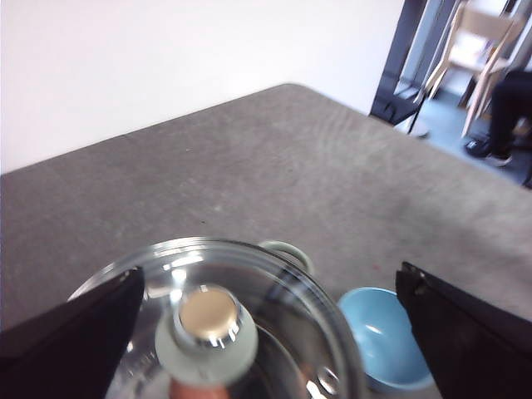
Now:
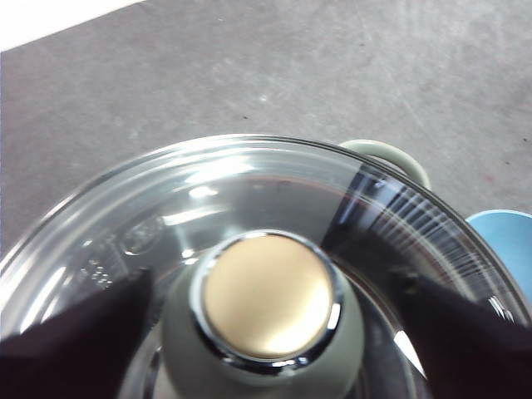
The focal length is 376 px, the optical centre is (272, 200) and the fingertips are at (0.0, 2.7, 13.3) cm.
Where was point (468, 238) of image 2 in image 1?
[326, 298]
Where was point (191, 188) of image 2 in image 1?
[166, 271]
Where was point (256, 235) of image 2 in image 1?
[208, 291]
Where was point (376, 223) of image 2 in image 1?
[277, 291]
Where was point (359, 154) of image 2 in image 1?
[269, 250]
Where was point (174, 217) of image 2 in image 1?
[155, 292]
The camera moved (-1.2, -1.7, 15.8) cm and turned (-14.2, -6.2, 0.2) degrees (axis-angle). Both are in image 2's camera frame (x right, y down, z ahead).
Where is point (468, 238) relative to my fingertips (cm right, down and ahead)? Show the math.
In image 1: (326, 298)
Lens distortion: small
Without the rotation = (326, 298) rotated by (14.2, 6.2, -0.2) degrees = (366, 203)
Shift in x = 366 - 468 = -102 px
Pixels from centre = 366 - 272 = 94 px
Depth = (focal length * move right - pixels from centre * move ahead) / shift = (376 * (-1.2) - 94 * 15.8) / (-102) = (-451.2 - 1485.2) / (-102) = -1936.4 / (-102) = 19.0 cm
Right of the camera = (x - centre x) * depth / focal length = (468 - 272) * 19.0 / 376 = 9.9 cm
Down from the camera = (y - centre y) * depth / focal length = (238 - 200) * 19.0 / 376 = 1.9 cm
Offset = (right, down, depth) - fingertips = (9.9, 1.9, 19.0) - (0.0, 2.7, 13.3) = (9.9, -0.8, 5.7) cm
Would closing now pinch that exact spot? no
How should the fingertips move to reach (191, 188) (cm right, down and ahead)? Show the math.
In image 1: (166, 271)
Lens distortion: small, but there's too little parallax to triangulate reliably
Depth by eye: about 21.4 cm
Right of the camera = (x - centre x) * depth / focal length = (191 - 272) * 21.4 / 376 = -4.6 cm
Down from the camera = (y - centre y) * depth / focal length = (188 - 200) * 21.4 / 376 = -0.7 cm
Offset = (right, down, depth) - fingertips = (-4.6, -0.7, 21.4) - (0.0, 2.7, 13.3) = (-4.6, -3.4, 8.1) cm
Would closing now pinch that exact spot? no
